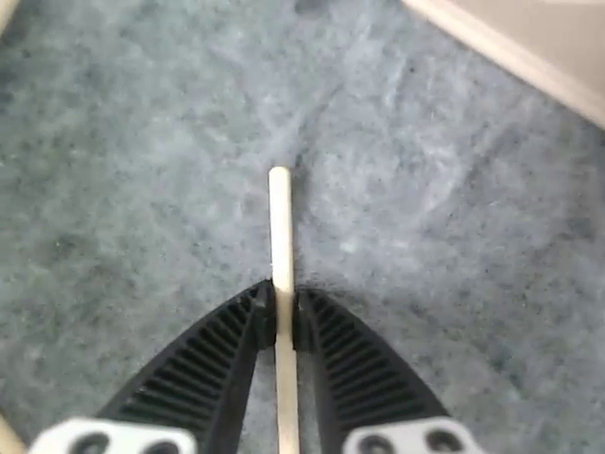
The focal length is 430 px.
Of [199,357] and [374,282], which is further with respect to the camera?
[374,282]

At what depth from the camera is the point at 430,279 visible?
4.71 inches

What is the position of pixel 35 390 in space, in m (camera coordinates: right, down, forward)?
(-0.082, 0.048, 0.127)

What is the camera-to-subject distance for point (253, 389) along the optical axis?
12.3cm

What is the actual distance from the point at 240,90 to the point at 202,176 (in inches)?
1.05

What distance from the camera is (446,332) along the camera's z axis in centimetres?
12.0

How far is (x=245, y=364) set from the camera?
0.100m

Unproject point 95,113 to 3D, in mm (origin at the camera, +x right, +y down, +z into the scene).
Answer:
(-63, -33, 124)

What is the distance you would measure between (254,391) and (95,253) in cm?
6.1

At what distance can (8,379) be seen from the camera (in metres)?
0.127

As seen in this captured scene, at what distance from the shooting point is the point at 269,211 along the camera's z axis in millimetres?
122

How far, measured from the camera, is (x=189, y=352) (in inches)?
3.73

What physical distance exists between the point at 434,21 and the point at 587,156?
56mm

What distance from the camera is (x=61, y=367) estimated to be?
0.126m

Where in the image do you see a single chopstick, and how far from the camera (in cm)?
(281,228), 12.0 cm

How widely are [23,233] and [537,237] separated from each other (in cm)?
14.7

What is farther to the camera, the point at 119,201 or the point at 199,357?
the point at 119,201
